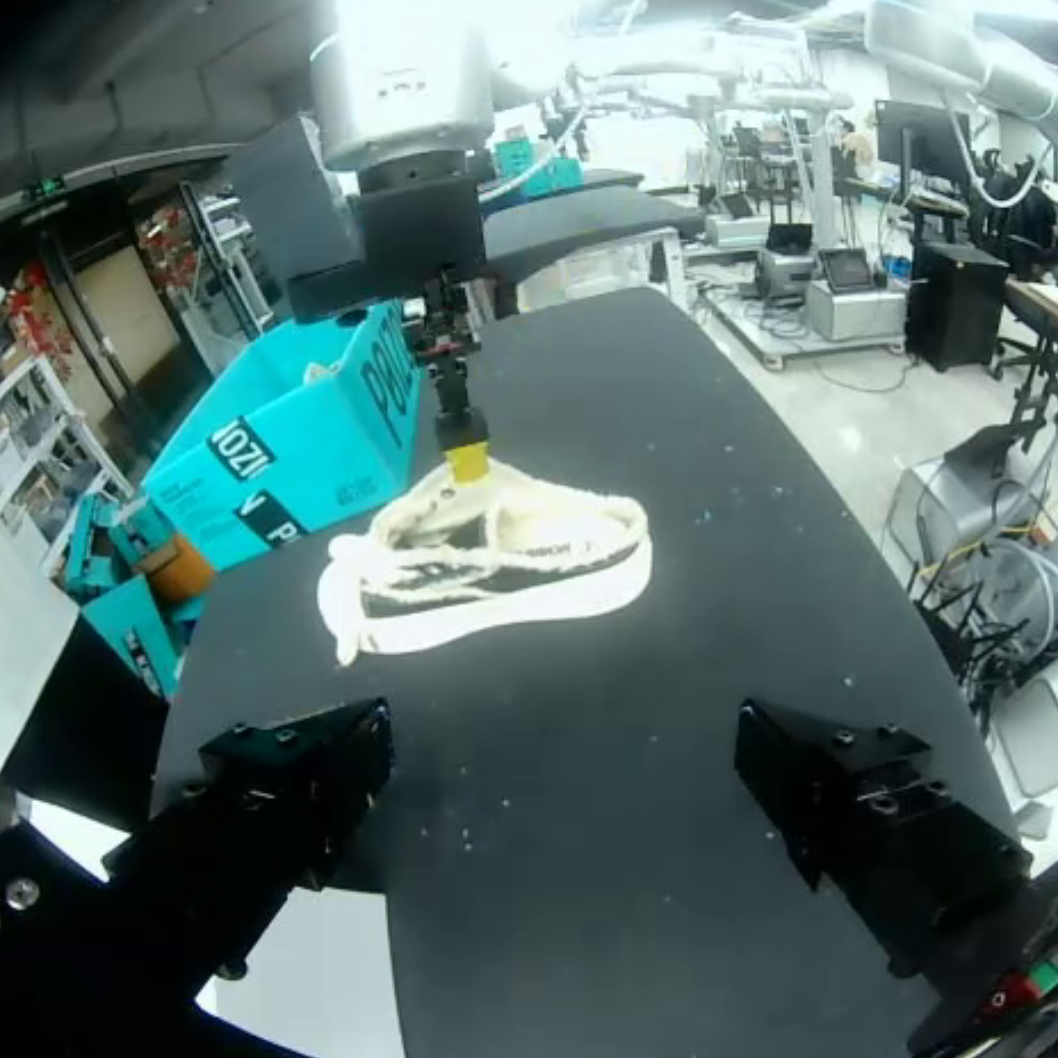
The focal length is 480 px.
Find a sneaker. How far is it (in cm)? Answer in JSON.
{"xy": [452, 559], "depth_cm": 28.8}
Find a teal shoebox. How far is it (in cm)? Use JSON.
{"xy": [277, 457], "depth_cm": 40.5}
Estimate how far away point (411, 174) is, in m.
0.18
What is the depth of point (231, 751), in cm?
6.2
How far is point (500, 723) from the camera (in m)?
0.30
